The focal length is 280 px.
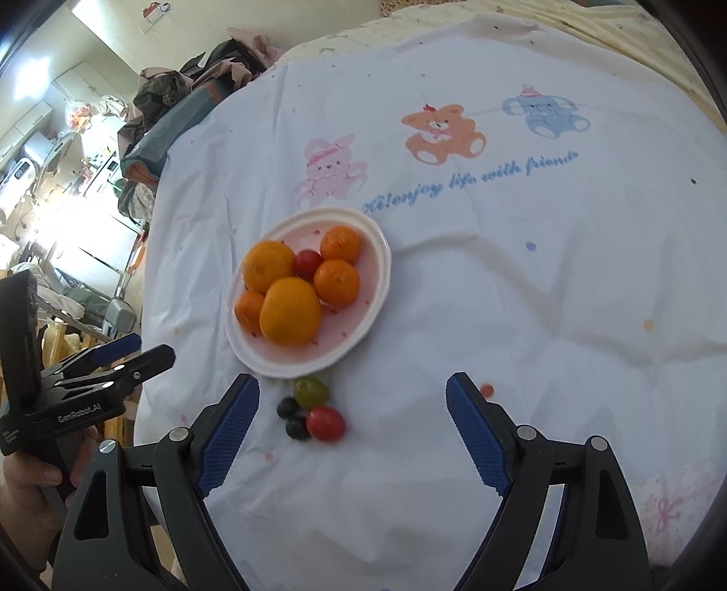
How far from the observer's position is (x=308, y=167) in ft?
1.293

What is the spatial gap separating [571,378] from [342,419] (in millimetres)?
185

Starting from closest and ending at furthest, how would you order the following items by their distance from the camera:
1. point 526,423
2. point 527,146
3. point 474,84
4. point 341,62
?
point 526,423
point 527,146
point 474,84
point 341,62

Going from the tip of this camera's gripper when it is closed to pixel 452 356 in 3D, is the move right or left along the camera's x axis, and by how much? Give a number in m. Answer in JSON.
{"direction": "right", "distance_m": 0.076}

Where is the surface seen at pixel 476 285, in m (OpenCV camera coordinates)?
(0.105, -0.014, 0.220)

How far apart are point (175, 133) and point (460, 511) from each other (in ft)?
2.661

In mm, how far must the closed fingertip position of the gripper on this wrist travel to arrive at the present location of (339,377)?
116

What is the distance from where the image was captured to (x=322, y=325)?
27.8 centimetres

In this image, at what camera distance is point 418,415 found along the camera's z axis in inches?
7.68

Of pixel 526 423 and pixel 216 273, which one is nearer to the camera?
pixel 526 423

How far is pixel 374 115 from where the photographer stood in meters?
0.379

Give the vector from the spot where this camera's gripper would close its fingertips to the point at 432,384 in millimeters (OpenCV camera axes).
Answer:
(60, 26, 71)

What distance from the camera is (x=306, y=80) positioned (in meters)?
0.518

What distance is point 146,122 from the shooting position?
1.860ft

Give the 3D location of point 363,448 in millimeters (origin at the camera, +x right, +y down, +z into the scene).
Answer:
(9, 116, 203)

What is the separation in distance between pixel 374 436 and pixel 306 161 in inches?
15.55

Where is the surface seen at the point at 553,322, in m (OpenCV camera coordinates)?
(0.159, 0.016, 0.180)

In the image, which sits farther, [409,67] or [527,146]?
[409,67]

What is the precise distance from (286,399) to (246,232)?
253mm

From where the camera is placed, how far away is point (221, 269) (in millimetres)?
363

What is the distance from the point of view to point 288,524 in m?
0.180

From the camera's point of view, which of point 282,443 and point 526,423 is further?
point 282,443

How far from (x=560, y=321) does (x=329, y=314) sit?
0.215 metres

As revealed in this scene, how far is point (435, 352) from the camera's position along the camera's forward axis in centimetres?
21.2

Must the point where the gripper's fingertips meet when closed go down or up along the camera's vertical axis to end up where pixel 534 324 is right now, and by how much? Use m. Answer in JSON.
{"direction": "up", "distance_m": 0.019}

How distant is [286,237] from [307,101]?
1.196 ft

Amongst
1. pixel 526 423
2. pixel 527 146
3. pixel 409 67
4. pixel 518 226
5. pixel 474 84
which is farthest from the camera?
pixel 409 67
